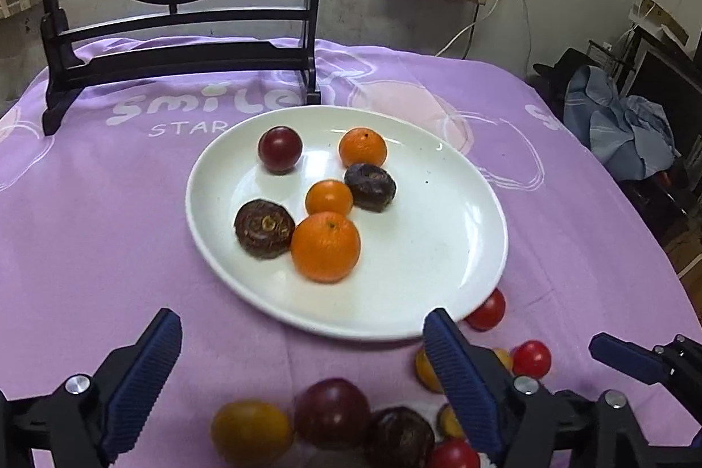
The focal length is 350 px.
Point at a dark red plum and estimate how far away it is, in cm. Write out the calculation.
Position in the image: (279, 149)
Edge pixels: (270, 129), (290, 169)
Apparent size = √((290 - 270)² + (169 - 129)²) = 45 px
Actual size ≈ 3.9 cm
Depth = focal length × actual size / apparent size = 350 × 3.9 / 45 = 30.3 cm
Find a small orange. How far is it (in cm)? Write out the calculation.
Position in the image: (363, 147)
Edge pixels: (338, 148), (386, 146)
Apparent size = √((386 - 338)² + (148 - 146)²) = 48 px
Actual size ≈ 4.5 cm
Depth = focal length × actual size / apparent size = 350 × 4.5 / 48 = 32.8 cm
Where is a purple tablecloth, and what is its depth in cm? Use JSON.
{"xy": [38, 247], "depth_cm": 23.5}
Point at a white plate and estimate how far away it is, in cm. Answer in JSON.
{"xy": [447, 256], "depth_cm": 26.2}
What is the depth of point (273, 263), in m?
0.244
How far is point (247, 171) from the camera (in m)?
0.308
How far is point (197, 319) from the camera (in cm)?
21.6
